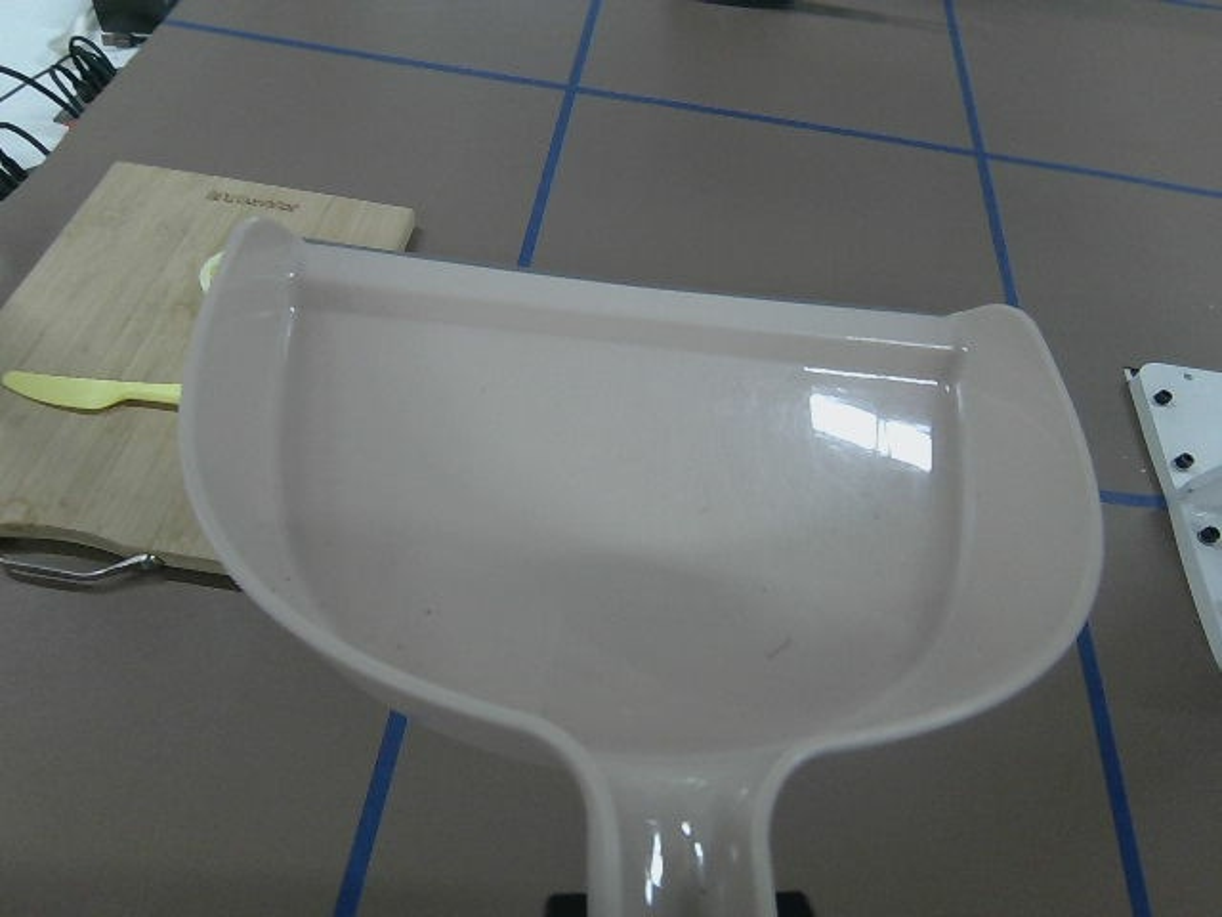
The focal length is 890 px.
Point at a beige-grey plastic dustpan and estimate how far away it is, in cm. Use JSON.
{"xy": [680, 543], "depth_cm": 23.4}
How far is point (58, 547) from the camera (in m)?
0.513
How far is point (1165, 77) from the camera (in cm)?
97.2
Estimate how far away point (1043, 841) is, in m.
0.472
